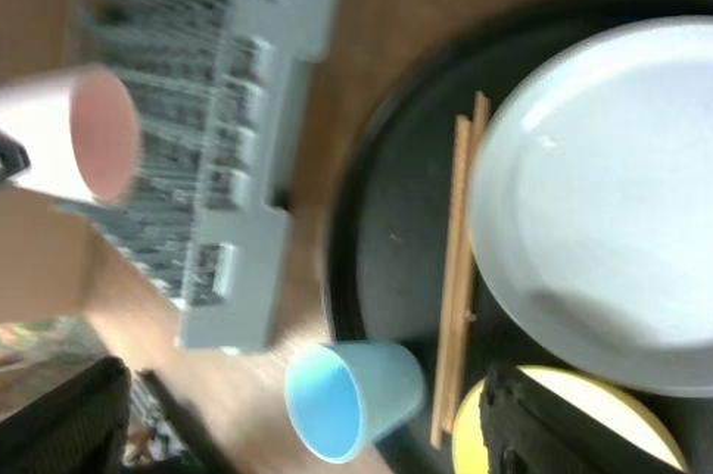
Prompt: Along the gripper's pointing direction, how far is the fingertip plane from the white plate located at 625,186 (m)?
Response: The white plate located at 625,186: 0.18m.

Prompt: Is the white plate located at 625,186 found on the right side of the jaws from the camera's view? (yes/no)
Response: Yes

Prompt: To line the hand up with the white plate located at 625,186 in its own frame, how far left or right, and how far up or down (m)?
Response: It's 0.18m to the right and 0.03m down in the gripper's frame.

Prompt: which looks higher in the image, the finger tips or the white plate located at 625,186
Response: The white plate located at 625,186 is higher in the image.

